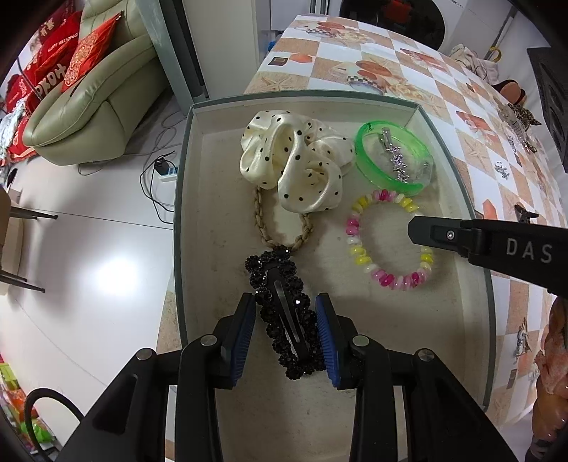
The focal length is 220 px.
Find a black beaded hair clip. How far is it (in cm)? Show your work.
Pixel: (287, 311)
Opposite edges: (264, 321), (309, 304)
Apparent size = sqrt((309 - 264)^2 + (321 - 304)^2) = 48 px
True size ≈ 2.7 cm
Depth = focal length * true size / apparent size = 220 * 2.7 / 48 = 12.4 cm
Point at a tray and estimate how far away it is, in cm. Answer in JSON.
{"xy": [271, 417], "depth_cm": 11.3}
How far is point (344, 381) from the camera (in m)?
0.062
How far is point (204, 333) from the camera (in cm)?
12.6
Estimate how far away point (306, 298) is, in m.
0.120
